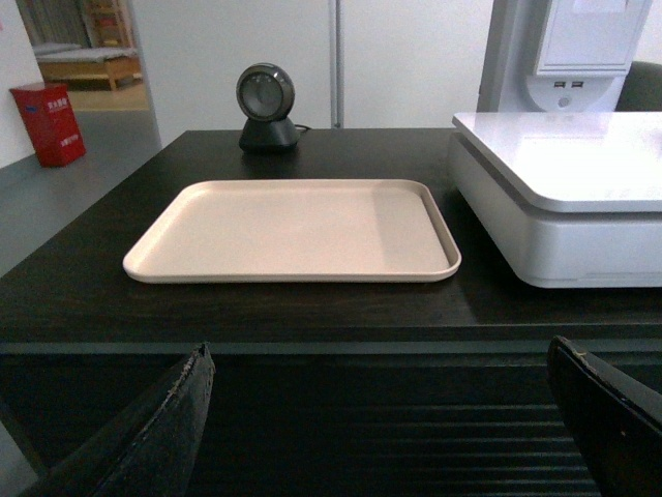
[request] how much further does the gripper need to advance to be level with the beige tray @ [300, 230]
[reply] 0.325 m or so.
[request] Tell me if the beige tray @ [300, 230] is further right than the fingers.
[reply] No
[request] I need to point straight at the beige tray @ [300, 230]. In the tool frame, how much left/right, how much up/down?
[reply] Move the gripper 0.051 m to the left and 0.132 m down.
